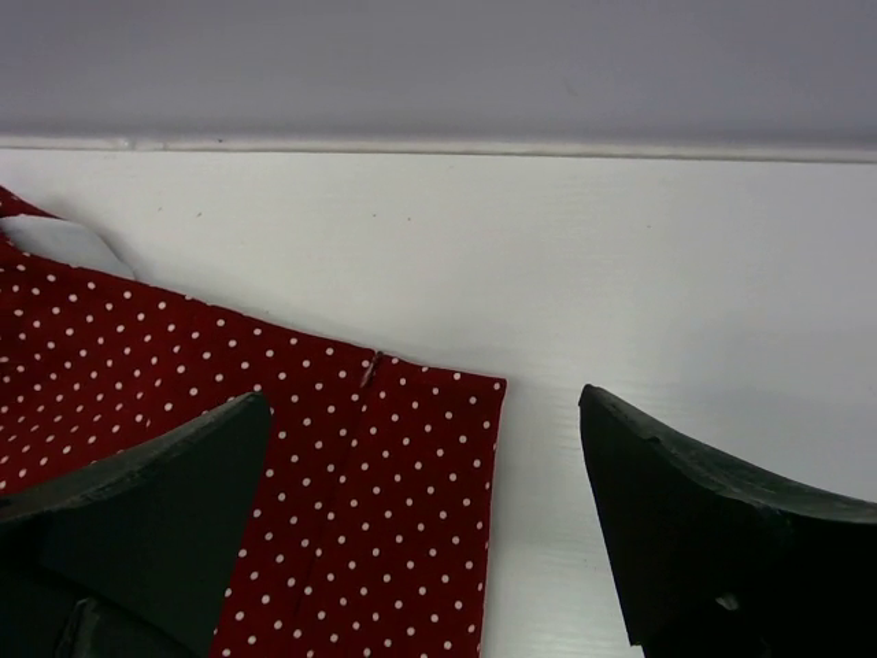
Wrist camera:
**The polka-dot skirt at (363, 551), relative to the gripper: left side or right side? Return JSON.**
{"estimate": "left"}

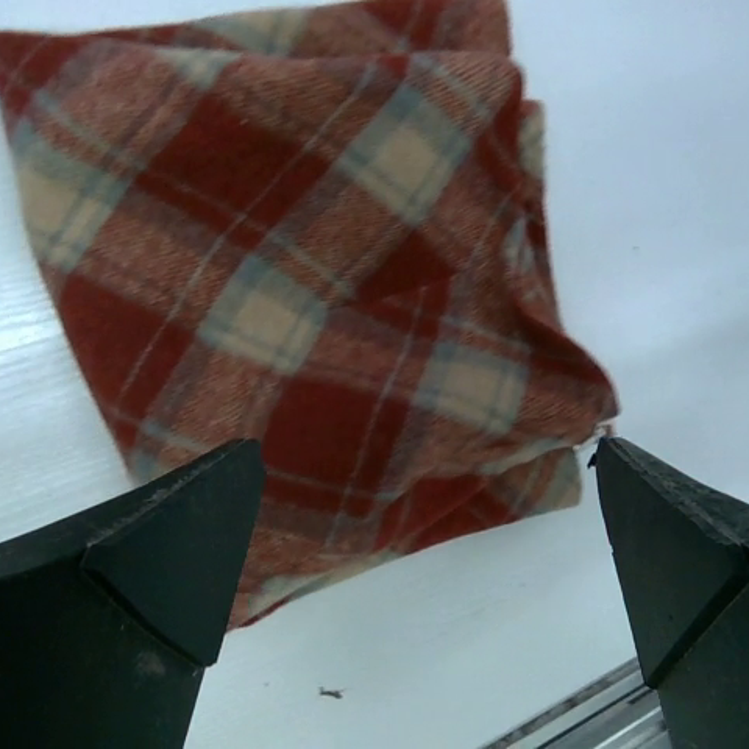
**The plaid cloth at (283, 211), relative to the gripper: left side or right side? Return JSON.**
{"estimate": "left"}

